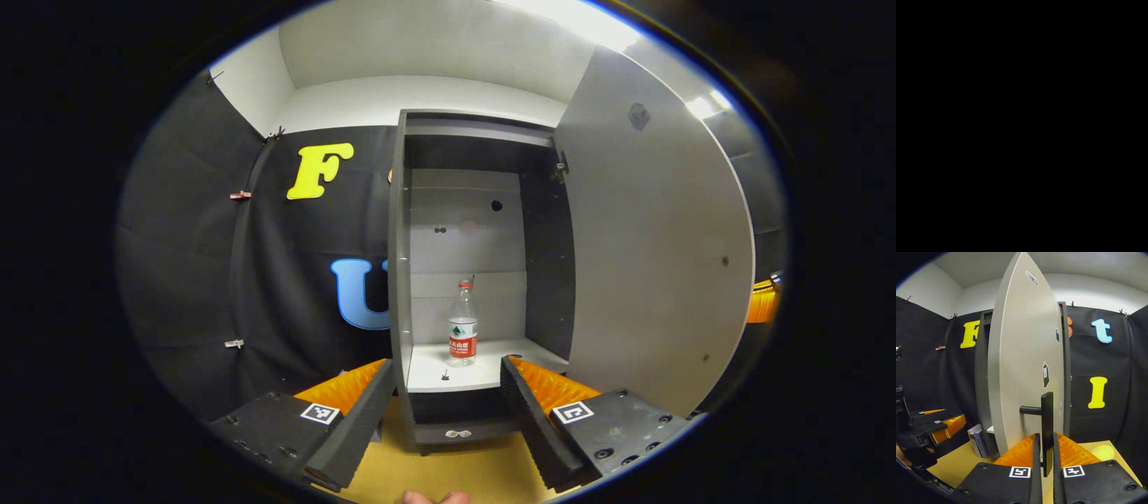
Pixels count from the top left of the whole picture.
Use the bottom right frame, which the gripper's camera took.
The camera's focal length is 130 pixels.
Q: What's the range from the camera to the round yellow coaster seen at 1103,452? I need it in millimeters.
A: The depth is 452 mm.
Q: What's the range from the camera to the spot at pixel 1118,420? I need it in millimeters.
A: The depth is 805 mm.
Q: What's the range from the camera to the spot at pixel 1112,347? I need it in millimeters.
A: The depth is 814 mm.
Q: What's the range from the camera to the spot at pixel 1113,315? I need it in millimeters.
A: The depth is 811 mm.
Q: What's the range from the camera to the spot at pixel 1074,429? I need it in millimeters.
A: The depth is 924 mm.
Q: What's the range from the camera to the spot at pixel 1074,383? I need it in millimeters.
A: The depth is 909 mm.
